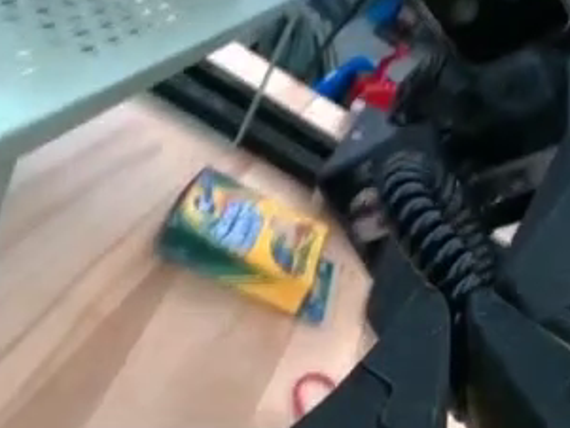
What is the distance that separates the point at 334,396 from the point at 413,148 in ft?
0.415

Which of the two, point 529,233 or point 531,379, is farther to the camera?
point 529,233

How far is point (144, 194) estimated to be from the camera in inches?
17.17

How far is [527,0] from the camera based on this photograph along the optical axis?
0.583 feet

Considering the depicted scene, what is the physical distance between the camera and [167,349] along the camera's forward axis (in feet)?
1.137

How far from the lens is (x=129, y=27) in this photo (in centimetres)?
27.0

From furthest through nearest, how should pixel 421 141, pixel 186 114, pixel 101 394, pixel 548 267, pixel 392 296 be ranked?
pixel 186 114 → pixel 101 394 → pixel 421 141 → pixel 392 296 → pixel 548 267

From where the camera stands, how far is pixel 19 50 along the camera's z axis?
8.67 inches

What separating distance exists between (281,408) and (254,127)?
0.262 m

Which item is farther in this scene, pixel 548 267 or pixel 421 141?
pixel 421 141

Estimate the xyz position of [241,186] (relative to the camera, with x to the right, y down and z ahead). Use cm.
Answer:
(-2.8, -1.9, 44.6)

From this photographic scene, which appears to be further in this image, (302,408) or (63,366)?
(302,408)

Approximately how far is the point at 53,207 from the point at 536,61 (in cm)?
30.2

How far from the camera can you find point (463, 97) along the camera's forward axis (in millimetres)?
198

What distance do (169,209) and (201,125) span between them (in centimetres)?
12.0

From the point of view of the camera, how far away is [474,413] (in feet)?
0.289

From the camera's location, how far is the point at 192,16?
307mm

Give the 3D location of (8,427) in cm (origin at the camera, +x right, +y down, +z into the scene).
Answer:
(-11.4, 9.0, 28.3)

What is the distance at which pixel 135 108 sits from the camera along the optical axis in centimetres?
50.9

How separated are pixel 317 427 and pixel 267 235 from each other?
1.171 ft

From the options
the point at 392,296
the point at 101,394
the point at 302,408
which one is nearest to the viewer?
the point at 392,296

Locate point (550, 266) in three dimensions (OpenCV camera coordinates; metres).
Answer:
(0.053, 0.011, 0.117)
